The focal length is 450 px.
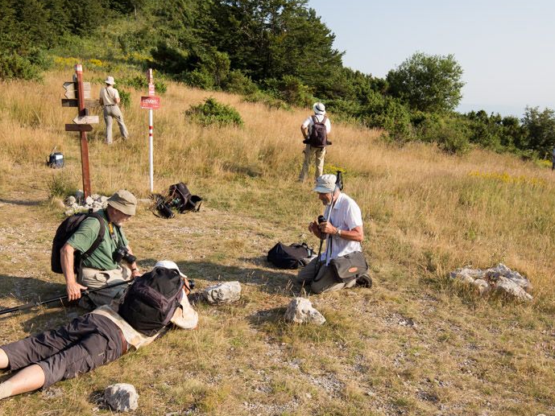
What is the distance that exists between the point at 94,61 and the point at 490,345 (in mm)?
23269

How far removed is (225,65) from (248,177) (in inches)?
561

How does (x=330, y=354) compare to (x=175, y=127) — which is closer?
(x=330, y=354)

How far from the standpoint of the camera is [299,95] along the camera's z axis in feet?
75.5

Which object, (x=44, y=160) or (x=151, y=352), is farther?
(x=44, y=160)

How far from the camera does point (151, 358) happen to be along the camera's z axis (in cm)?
380

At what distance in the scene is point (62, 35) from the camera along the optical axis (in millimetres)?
30944

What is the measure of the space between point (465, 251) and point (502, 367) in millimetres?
2885

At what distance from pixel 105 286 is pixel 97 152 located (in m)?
6.96

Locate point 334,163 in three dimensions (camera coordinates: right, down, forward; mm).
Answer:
(1523, -1186, 12170)

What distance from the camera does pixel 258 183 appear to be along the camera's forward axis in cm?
1025

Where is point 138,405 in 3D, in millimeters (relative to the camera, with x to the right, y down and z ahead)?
(-1017, 1445, 3233)

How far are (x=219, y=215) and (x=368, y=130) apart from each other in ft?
38.3

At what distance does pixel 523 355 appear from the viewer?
4.50 metres

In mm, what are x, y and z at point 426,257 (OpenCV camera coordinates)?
(2216, 747, 6813)

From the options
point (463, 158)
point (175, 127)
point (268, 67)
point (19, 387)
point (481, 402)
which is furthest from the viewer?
point (268, 67)

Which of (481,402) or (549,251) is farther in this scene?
(549,251)

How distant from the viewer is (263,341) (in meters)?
4.33

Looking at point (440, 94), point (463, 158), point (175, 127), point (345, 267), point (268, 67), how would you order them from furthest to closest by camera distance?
1. point (440, 94)
2. point (268, 67)
3. point (463, 158)
4. point (175, 127)
5. point (345, 267)

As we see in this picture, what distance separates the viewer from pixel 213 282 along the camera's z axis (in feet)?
18.2

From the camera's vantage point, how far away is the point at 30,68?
1449 cm

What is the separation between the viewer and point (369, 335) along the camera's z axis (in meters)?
4.63

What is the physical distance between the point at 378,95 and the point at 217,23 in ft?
35.9
